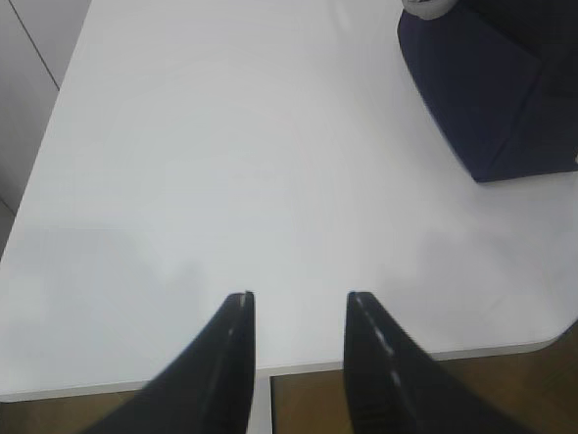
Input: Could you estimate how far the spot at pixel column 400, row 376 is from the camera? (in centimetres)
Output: 8.1 cm
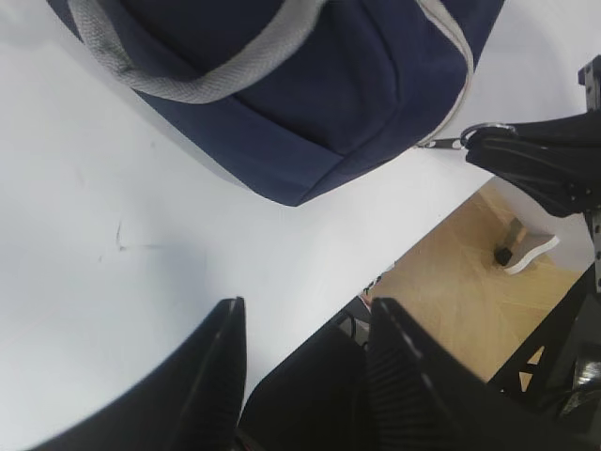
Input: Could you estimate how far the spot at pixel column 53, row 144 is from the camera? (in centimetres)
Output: 33.1 cm
